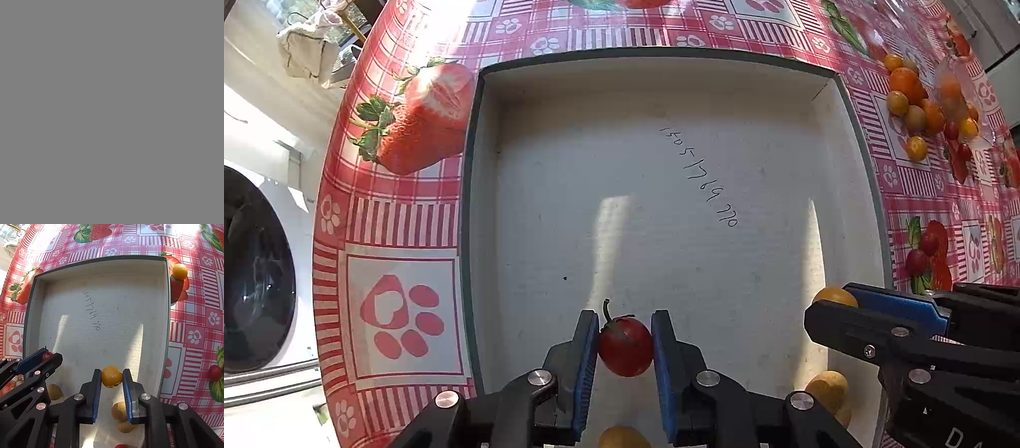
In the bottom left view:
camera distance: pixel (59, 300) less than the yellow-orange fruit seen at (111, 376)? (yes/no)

no

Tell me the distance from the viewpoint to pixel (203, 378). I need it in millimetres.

~125 mm

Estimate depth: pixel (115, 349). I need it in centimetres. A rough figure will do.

~16 cm

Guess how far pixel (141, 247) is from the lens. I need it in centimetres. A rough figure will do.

~16 cm

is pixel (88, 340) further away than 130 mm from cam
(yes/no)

yes

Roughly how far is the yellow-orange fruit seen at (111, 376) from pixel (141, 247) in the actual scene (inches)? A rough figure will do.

~7 in

